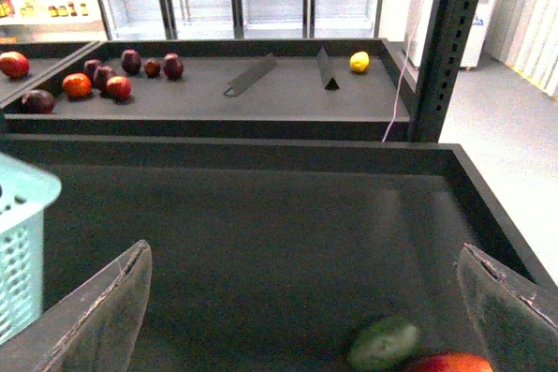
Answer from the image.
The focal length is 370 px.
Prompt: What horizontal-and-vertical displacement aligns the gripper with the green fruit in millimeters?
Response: 127 to the right, 340 down

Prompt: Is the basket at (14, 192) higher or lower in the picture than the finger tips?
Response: higher

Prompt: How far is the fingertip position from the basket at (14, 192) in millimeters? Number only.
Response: 377

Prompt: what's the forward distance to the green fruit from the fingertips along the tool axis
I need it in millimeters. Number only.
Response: 213

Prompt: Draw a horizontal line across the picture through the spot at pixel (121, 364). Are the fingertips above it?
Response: yes

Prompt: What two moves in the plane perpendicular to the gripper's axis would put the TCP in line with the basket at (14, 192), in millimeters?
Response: 266 to the left, 131 down

